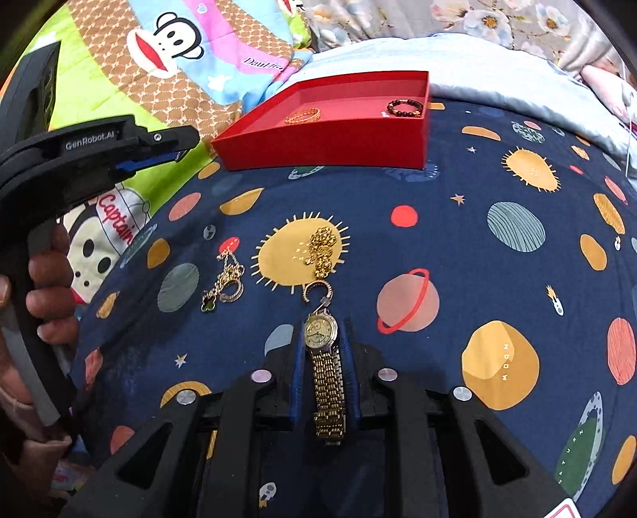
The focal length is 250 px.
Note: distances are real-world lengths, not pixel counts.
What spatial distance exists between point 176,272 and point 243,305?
0.09 metres

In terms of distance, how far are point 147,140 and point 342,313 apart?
6.13 inches

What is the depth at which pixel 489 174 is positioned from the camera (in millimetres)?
169

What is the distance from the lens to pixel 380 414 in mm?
64

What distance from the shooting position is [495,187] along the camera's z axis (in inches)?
6.26

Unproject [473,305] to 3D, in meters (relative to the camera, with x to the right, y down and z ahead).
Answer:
(0.085, 0.020, 0.117)

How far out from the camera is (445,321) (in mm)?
117

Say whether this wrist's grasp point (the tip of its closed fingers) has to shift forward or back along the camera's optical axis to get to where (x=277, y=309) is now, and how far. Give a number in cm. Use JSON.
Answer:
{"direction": "forward", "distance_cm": 2.0}

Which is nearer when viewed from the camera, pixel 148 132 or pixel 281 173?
pixel 148 132

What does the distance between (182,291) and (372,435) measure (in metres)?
0.17

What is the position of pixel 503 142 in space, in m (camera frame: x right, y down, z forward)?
(0.208, -0.143, 0.195)

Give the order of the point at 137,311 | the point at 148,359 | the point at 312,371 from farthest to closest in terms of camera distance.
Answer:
1. the point at 137,311
2. the point at 148,359
3. the point at 312,371

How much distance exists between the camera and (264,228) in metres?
0.20

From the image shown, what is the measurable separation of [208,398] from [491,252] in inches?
6.67

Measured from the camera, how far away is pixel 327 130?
0.631 ft

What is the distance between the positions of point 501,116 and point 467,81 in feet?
0.30

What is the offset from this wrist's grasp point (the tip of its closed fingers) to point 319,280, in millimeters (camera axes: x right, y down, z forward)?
(-1, -29, 21)

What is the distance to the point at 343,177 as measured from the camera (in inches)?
8.27

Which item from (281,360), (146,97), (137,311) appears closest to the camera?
(281,360)

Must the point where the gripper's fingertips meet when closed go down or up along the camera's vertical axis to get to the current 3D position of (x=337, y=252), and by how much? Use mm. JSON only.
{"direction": "up", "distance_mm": 48}

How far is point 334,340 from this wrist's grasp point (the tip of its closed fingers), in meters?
0.02

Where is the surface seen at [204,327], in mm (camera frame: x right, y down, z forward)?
(-80, 41, 154)

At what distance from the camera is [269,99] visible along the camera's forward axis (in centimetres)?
31.7

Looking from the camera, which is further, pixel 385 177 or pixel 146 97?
pixel 146 97

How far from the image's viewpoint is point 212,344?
0.14m

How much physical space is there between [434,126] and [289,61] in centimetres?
51.1
